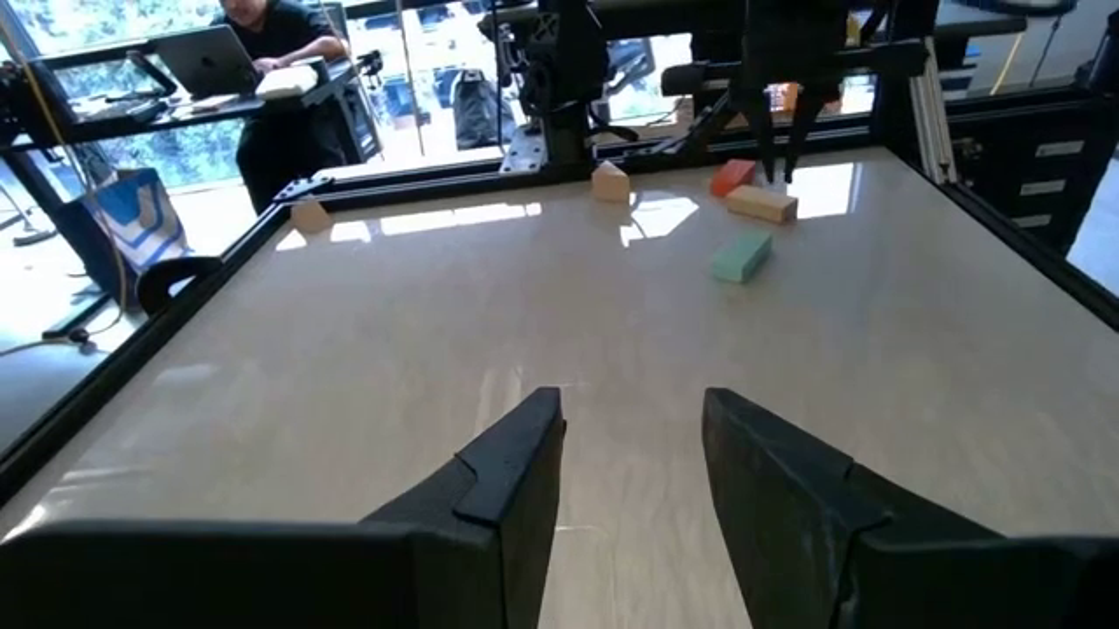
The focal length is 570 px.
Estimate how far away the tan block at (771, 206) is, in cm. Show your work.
Real size ≈ 6.2 cm
Endpoints: (730, 196), (795, 212)
Size in the image = sqrt((795 - 730)^2 + (212 - 196)^2) = 67 px
Depth = focal length * real size / size in the image = 570 * 6.2 / 67 = 52.7 cm
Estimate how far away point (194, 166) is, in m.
3.070
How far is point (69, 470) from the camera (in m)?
0.390
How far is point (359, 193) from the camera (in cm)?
71.5
